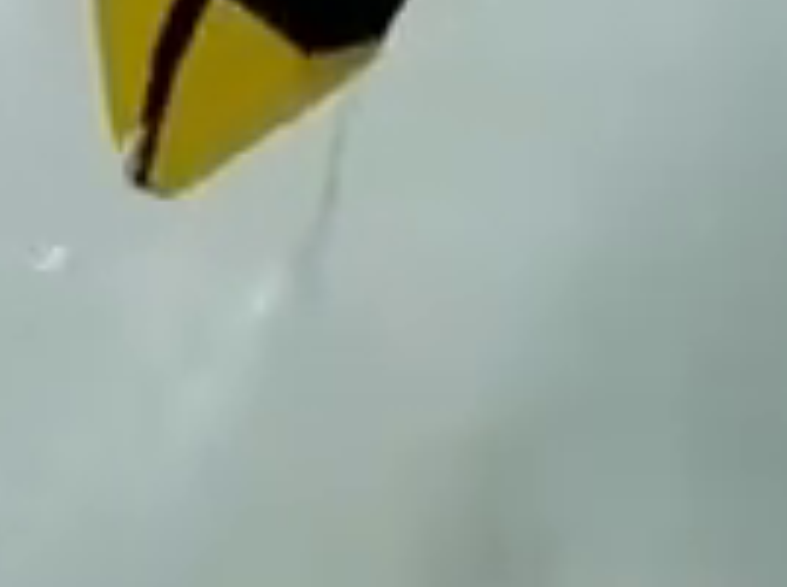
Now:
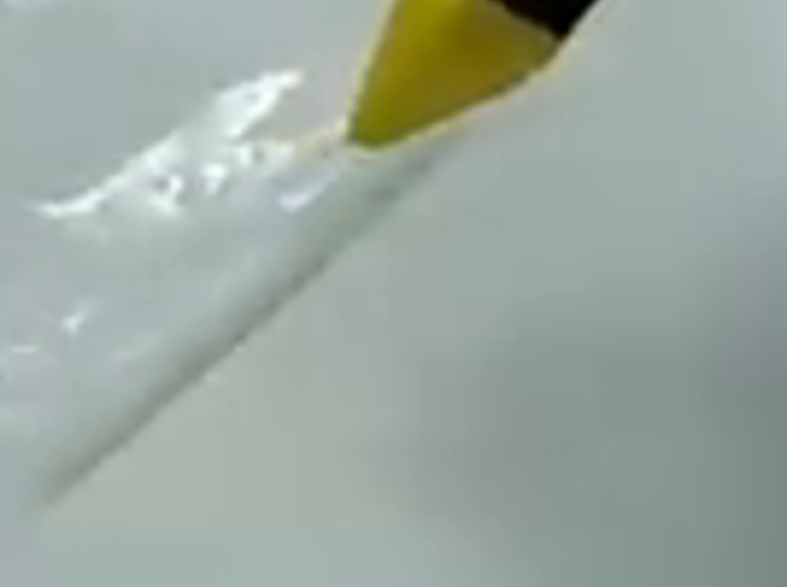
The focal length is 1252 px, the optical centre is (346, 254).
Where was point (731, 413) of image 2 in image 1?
[713, 405]
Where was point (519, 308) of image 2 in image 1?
[468, 366]
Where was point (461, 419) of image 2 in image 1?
[451, 504]
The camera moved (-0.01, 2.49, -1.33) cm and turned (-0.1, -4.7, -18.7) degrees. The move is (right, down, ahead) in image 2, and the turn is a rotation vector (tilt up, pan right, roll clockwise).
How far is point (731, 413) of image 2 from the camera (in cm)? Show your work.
Same point in image 1: (713, 405)
Lens distortion: too large to triangulate
Estimated depth ≈ 27.6 cm
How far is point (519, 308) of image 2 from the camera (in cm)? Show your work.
Same point in image 1: (468, 366)
Lens distortion: small
With the camera's turn undone = (468, 366) rotated by (0.1, 4.7, 18.7) degrees = (528, 415)
Disparity in y = 415 - 308 = 107 px
Pixels from centre = 415 - 254 = 161 px
Depth = (focal length * move down - pixels from centre * move ahead) / disparity = (1252 * 2.49 - 161 * (-1.33)) / 107 = (3117.48 - (-214.13)) / 107 = 3331.61 / 107 = 31.1 cm
